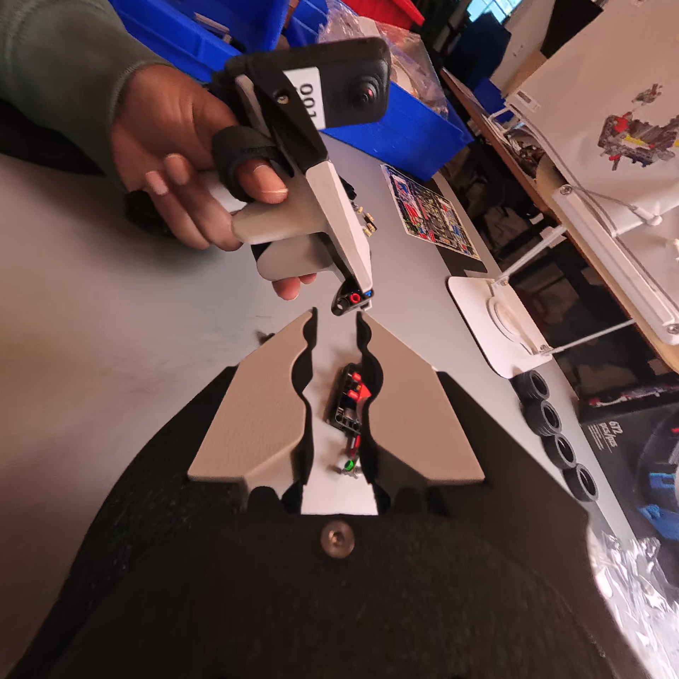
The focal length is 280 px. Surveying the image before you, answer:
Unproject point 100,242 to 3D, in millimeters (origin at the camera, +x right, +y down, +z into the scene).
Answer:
(-162, -66, 193)

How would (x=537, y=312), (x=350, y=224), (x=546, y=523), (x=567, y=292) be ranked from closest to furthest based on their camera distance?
(x=546, y=523), (x=350, y=224), (x=537, y=312), (x=567, y=292)

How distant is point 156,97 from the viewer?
0.510 feet

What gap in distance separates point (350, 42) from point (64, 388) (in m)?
0.268

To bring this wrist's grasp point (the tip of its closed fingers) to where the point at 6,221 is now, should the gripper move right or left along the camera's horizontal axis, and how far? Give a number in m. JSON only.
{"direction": "left", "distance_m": 0.199}

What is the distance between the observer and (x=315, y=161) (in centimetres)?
13.7

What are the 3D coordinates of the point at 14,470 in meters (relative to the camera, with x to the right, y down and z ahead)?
(-0.146, 0.059, 0.128)

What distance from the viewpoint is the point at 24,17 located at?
148 millimetres

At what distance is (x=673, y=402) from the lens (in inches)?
14.46

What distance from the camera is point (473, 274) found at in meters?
0.496

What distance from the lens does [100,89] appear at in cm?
15.6

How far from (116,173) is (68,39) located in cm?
6.2

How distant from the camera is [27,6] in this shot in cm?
14.8

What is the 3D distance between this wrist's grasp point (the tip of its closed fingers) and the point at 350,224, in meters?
0.044

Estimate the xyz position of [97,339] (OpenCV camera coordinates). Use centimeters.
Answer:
(-14.2, 0.0, 16.7)

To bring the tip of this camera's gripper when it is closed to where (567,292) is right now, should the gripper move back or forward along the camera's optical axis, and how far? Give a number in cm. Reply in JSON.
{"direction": "forward", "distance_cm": 196.5}

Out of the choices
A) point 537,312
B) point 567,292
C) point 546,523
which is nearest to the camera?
point 546,523

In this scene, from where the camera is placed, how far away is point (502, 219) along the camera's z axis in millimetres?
2307

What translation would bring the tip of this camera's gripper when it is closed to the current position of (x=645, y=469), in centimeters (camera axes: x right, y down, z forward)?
(40.5, 18.6, 22.5)

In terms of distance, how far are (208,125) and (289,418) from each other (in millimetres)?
170

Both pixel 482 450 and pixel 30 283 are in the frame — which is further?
pixel 30 283

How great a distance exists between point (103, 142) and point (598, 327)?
2006 millimetres

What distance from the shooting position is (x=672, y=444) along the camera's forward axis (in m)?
0.361

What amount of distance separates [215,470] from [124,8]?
1.450ft

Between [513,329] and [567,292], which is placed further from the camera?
[567,292]

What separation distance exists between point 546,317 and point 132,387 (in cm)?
235.5

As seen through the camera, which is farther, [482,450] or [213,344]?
[213,344]
